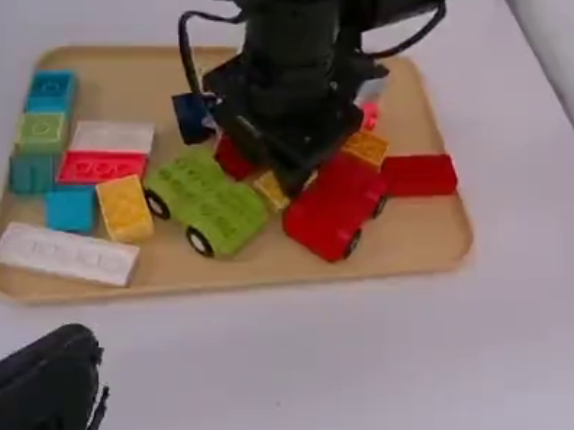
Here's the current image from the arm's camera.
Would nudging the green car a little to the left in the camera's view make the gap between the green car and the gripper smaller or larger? larger
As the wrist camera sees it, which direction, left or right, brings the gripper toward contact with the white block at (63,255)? left
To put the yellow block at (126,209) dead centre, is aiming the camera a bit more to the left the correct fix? yes
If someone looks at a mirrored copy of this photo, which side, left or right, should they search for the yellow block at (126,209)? right
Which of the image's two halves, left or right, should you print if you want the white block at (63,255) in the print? left
